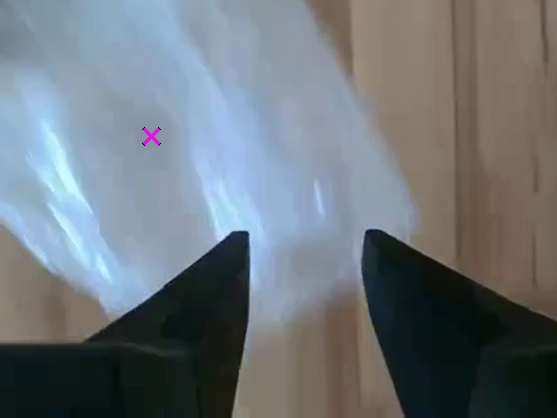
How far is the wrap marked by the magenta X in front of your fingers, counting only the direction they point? ~155 mm
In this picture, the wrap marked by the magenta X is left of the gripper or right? left
